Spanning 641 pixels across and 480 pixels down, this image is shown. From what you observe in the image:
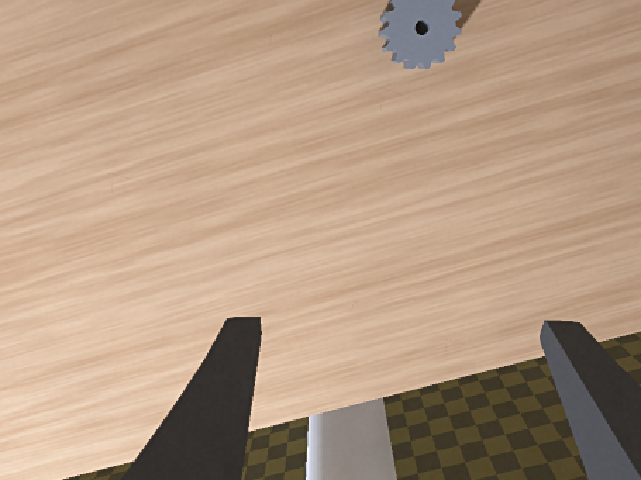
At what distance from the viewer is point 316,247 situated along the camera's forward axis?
32.3 cm

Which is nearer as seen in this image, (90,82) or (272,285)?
(90,82)

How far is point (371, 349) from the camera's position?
346 millimetres

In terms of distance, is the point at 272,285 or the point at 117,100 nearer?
the point at 117,100

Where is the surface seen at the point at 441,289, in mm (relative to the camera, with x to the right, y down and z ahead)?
(77, 32, 332)

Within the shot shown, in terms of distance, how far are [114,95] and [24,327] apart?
166 mm

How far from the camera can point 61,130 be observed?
0.302m

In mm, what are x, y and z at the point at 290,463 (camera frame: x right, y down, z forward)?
(-42, 323, 753)

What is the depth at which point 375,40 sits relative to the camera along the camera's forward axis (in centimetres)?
28.5

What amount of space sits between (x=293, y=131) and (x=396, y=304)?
0.417 feet

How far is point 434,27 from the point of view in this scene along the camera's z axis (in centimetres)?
26.3

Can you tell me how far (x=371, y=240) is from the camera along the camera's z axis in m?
0.322

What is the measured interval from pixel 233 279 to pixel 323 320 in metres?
0.064

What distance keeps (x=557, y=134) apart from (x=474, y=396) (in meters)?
0.559

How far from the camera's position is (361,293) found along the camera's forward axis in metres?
0.333

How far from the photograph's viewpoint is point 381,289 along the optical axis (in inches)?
13.07
